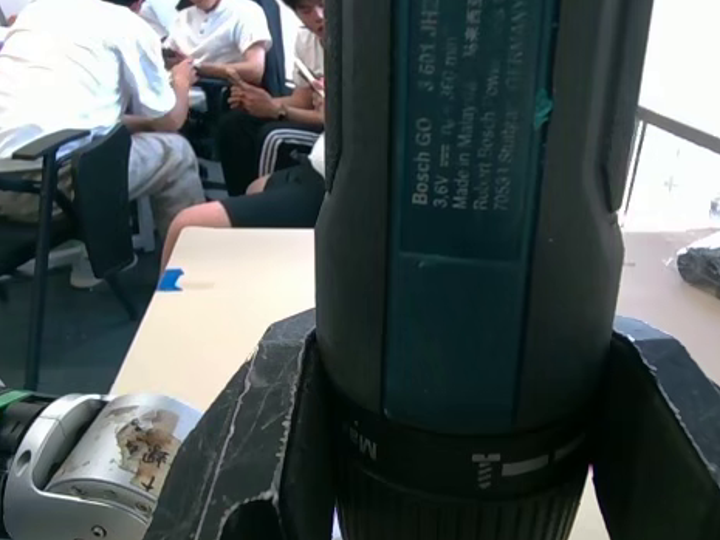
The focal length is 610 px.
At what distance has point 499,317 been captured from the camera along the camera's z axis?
6.3 cm

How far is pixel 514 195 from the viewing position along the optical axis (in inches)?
2.33

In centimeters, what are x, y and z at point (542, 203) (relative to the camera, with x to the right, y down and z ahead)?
(1.8, -0.7, 5.9)

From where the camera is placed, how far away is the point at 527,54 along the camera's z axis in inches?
2.20

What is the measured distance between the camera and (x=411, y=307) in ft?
0.21

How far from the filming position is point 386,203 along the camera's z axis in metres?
0.06

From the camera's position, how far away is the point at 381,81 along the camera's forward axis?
60mm

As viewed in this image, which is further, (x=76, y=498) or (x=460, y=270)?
(x=76, y=498)

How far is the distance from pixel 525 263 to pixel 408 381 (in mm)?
19

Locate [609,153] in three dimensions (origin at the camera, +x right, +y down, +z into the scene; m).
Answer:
(0.026, -0.012, 0.060)

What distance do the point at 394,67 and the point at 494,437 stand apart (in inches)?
1.64

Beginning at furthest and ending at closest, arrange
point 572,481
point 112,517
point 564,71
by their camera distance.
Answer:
point 112,517 > point 572,481 > point 564,71

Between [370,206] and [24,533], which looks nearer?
[370,206]

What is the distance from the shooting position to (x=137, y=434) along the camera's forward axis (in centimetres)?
24.2

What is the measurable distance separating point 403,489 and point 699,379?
0.121 ft

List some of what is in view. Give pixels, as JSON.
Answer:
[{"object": "table", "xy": [242, 294]}]

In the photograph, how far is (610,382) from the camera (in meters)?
0.07
